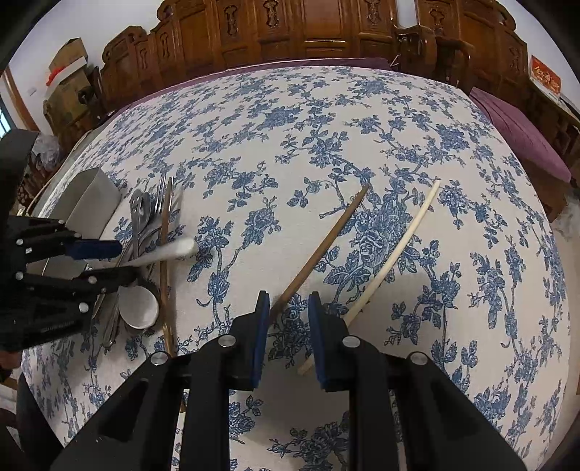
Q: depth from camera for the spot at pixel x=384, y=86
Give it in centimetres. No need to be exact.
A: approx. 30 cm
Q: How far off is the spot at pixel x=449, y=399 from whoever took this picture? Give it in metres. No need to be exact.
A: approx. 0.04 m
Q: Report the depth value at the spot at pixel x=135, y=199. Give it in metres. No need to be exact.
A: approx. 0.20 m
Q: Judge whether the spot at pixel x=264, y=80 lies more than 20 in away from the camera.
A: no
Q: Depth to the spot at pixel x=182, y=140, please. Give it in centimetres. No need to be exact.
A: approx. 28 cm
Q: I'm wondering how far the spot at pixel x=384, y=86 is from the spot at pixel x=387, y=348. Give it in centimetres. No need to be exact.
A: approx. 41 cm
